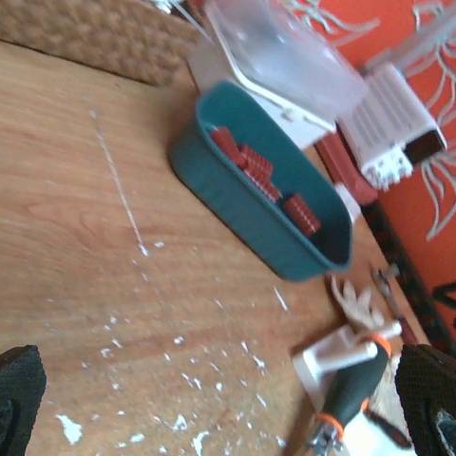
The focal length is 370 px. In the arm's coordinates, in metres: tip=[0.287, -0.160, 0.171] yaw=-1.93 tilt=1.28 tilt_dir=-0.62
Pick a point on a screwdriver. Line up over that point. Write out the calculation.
Screwdriver: pixel (354, 384)
Going straight down, the gripper lands: below the picture
Error right in the picture: about 0.255 m
Error up in the picture: about 0.085 m
Picture right, in the arm's axes = (cos(yaw), sin(yaw)) = (cos(-1.93), sin(-1.93)) = (-0.352, -0.936)
Picture up, in the arm's axes = (-sin(yaw), cos(yaw)) = (0.936, -0.352)
Move = error right * picture right + error up * picture up = 0.255 * (-0.352, -0.936) + 0.085 * (0.936, -0.352) = (-0.010, -0.269) m
New position = tip + move = (0.287, -0.160) + (-0.010, -0.269) = (0.277, -0.429) m
Distance to move = sqrt((-0.010)^2 + (-0.269)^2) = 0.269 m
Lined up before moving (within 0.02 m)? 0.269 >= 0.02, so no
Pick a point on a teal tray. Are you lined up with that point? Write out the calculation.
Teal tray: pixel (297, 258)
Going straight down, the gripper lands: below the picture
Error right in the picture: about 0.201 m
Error up in the picture: about 0.204 m
Picture right, in the arm's axes = (cos(yaw), sin(yaw)) = (cos(-1.93), sin(-1.93)) = (-0.352, -0.936)
Picture up, in the arm's axes = (-sin(yaw), cos(yaw)) = (0.936, -0.352)
Move = error right * picture right + error up * picture up = 0.201 * (-0.352, -0.936) + 0.204 * (0.936, -0.352) = (0.120, -0.260) m
New position = tip + move = (0.287, -0.160) + (0.120, -0.260) = (0.407, -0.420) m
Distance to move = sqrt(0.120^2 + (-0.260)^2) = 0.286 m
Lined up (within 0.02 m)? 0.286 >= 0.02, so no
